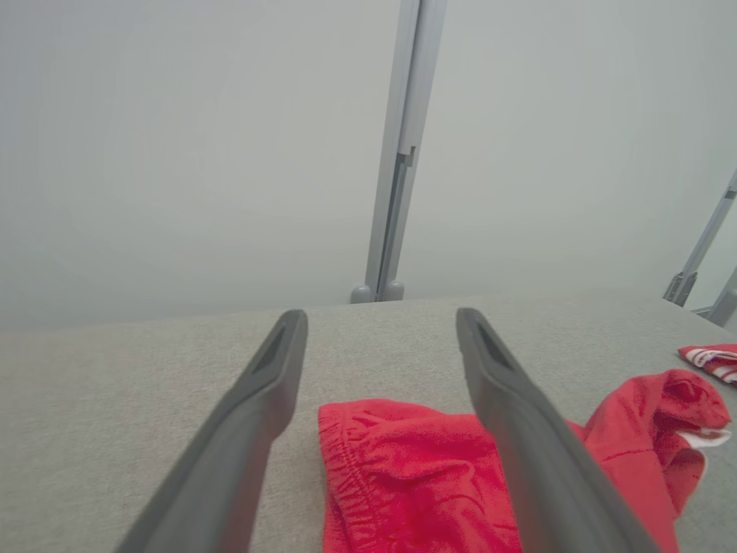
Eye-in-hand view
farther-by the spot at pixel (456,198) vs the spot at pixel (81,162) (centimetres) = 23.3
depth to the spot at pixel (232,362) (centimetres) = 31.0
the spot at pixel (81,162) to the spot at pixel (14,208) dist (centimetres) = 10.5
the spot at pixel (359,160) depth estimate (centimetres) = 62.4
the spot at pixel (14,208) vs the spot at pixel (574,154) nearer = spot at pixel (14,208)
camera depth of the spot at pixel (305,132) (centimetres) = 57.3
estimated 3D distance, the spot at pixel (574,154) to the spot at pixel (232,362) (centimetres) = 77.3
